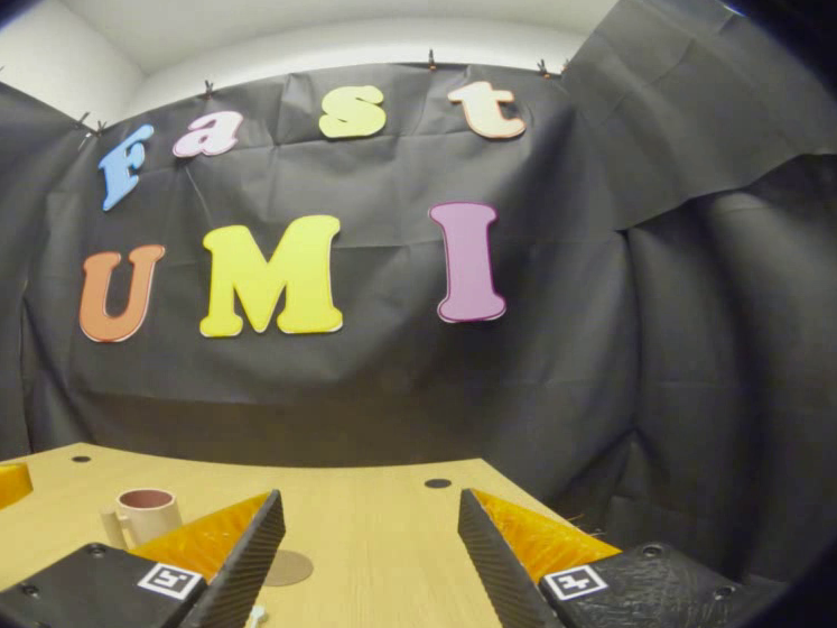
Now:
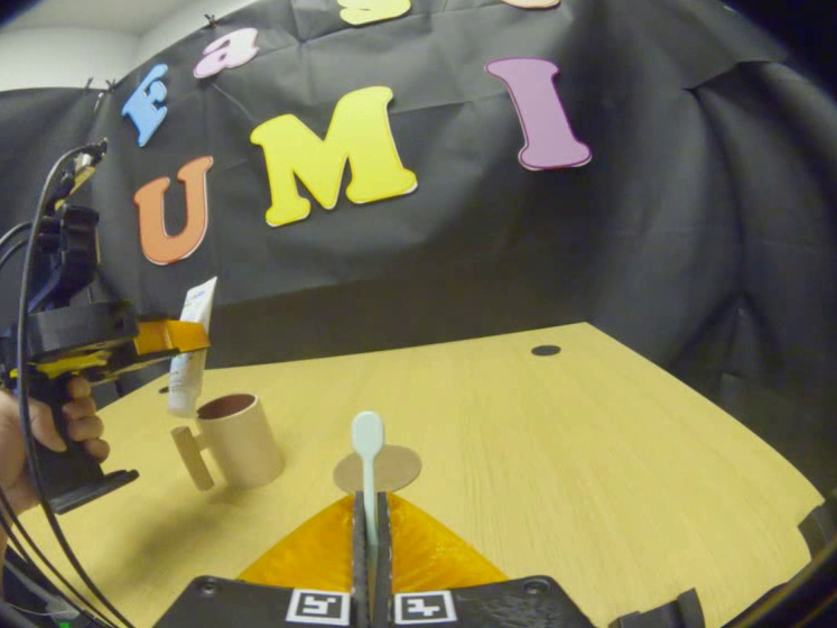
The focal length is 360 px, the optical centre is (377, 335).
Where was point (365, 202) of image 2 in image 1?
[292, 333]
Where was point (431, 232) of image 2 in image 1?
[347, 369]
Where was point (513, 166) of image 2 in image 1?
[431, 317]
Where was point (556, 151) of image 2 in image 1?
[473, 305]
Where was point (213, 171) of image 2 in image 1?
[162, 262]
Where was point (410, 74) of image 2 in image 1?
[361, 206]
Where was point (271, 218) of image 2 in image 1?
[205, 327]
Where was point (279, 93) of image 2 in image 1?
[240, 200]
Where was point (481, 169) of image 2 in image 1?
[401, 318]
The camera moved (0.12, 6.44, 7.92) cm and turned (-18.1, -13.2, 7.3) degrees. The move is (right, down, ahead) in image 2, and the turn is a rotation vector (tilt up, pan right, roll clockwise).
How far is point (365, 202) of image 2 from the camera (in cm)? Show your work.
In image 1: (292, 333)
Lens distortion: too large to triangulate
Depth by eye ≈ 70.2 cm
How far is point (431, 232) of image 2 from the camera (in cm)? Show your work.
In image 1: (347, 369)
Lens distortion: too large to triangulate
Depth by eye ≈ 67.2 cm
